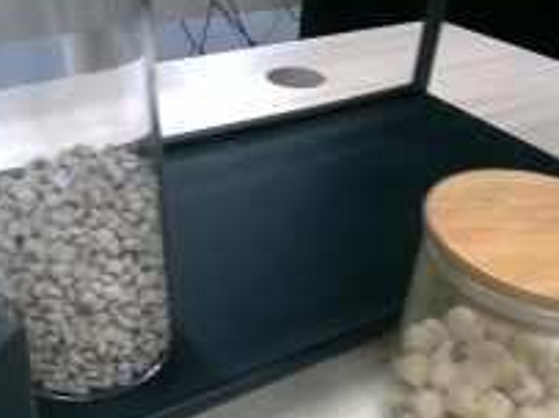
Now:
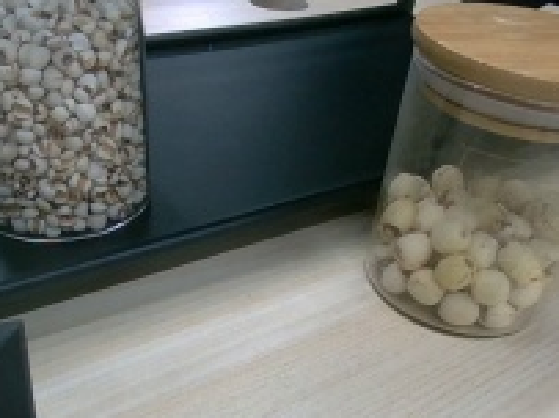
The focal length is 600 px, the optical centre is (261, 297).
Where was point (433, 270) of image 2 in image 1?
out of view
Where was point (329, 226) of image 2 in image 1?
[347, 359]
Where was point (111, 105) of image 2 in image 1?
[136, 280]
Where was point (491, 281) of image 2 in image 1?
out of view
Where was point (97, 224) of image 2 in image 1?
[124, 380]
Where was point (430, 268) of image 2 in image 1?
out of view
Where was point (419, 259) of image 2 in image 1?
out of view
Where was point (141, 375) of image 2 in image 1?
out of view
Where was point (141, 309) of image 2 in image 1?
out of view
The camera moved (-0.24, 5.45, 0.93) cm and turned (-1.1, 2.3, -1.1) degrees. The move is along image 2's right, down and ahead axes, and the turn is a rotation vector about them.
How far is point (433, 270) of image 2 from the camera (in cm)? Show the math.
Same point in image 1: out of view, so can't triangulate
Depth ~ 20.5 cm
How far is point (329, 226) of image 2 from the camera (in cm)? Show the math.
Same point in image 1: (347, 359)
Lens distortion: small
Corrected for the turn = (347, 359) rotated by (1.1, -2.3, 1.1) degrees = (321, 349)
Shift in y = 349 - 226 = 123 px
Pixels from centre = 349 - 297 = 52 px
Depth = (focal length * move down - pixels from centre * move ahead) / shift = (600 * 5.45 - 52 * 0.93) / 123 = (3270 - 48.36) / 123 = 3221.64 / 123 = 26.2 cm
